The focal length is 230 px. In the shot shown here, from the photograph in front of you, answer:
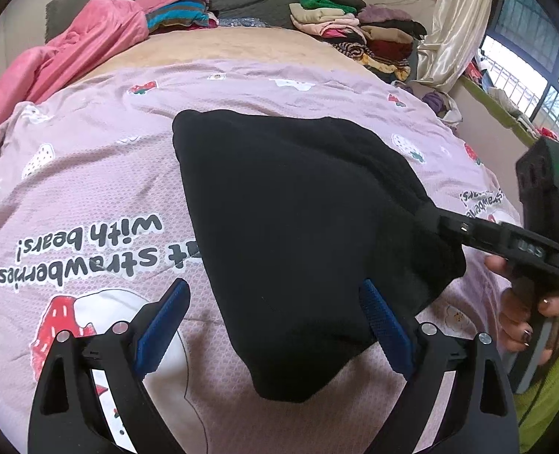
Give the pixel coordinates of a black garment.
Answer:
[295, 226]

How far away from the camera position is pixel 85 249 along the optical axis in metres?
0.14

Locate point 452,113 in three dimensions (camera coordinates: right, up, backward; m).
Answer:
(1.180, 0.752, -1.060)

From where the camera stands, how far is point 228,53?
0.56 meters

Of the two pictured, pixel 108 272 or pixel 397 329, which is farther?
pixel 108 272

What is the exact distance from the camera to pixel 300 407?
11.3 cm

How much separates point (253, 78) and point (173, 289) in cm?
42.6

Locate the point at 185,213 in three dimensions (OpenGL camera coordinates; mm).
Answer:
(-80, 11, -181)

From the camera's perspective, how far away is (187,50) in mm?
563

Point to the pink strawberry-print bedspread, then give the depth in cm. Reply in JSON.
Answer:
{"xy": [88, 177], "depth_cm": 17.5}

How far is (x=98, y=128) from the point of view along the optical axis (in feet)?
0.73

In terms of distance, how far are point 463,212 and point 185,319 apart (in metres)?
0.38

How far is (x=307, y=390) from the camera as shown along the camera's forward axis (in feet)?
0.37

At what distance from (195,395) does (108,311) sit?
0.09 meters

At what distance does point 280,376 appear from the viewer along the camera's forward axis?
112 mm

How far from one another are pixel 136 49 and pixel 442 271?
47.04 inches

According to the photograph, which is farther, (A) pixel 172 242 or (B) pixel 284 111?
(B) pixel 284 111

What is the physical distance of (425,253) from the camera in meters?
0.16

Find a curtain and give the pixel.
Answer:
[448,40]

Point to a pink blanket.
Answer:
[52,63]

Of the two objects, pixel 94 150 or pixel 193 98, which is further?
pixel 193 98
